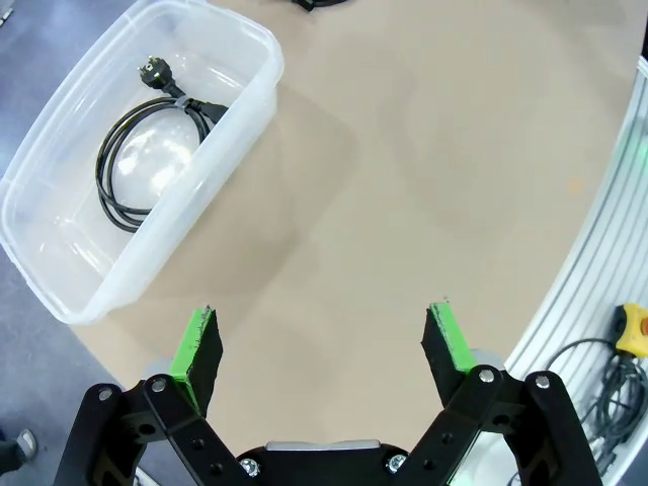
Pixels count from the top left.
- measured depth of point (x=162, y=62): 0.364 meters.
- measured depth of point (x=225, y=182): 0.398 meters.
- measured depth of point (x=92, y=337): 0.387 meters.
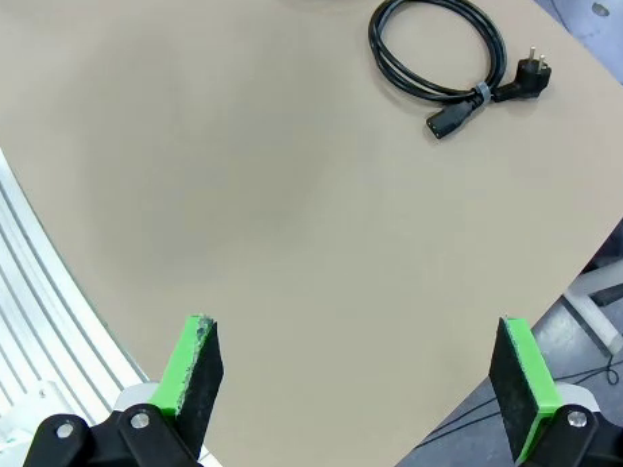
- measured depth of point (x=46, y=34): 0.500 meters.
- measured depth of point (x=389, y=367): 0.408 meters.
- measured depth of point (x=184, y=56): 0.486 meters.
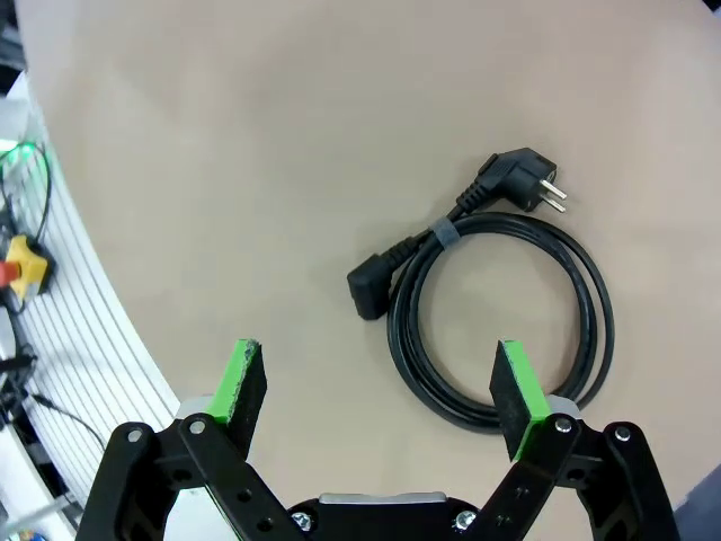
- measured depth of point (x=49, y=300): 0.553 meters.
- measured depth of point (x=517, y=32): 0.247 meters.
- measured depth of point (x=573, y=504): 0.255 meters.
